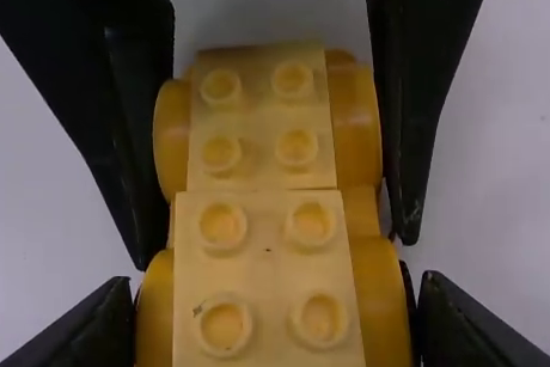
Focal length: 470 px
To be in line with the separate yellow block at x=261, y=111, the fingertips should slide 4 millimeters left.
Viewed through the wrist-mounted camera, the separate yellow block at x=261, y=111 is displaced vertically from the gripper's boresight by 30 millimeters up.
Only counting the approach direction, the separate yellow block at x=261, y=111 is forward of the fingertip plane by 26 millimeters.
